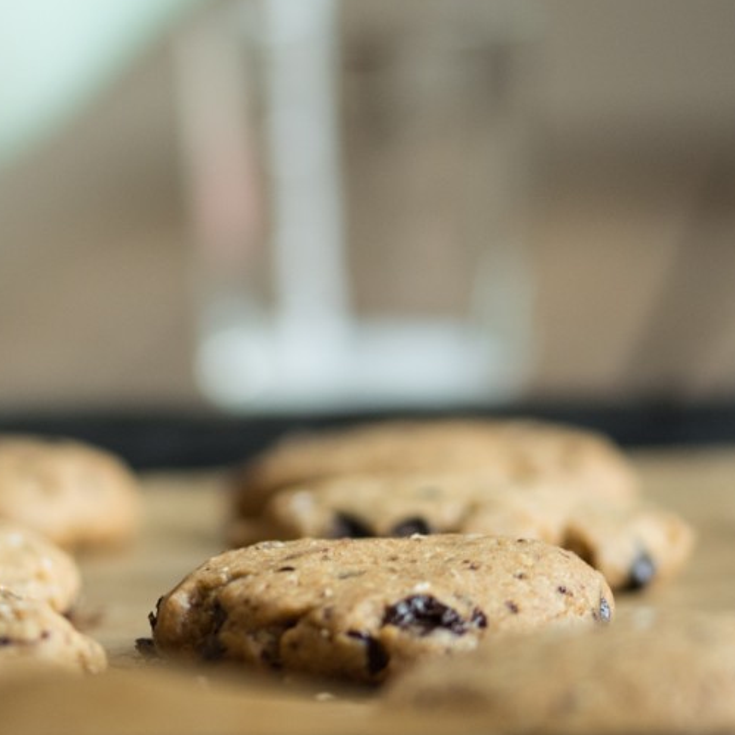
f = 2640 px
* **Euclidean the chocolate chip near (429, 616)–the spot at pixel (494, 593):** 12 mm
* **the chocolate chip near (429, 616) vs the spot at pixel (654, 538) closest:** the chocolate chip near (429, 616)
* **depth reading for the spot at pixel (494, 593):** 393 mm
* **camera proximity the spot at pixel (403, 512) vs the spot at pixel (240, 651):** the spot at pixel (240, 651)
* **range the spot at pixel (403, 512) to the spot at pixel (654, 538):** 47 mm
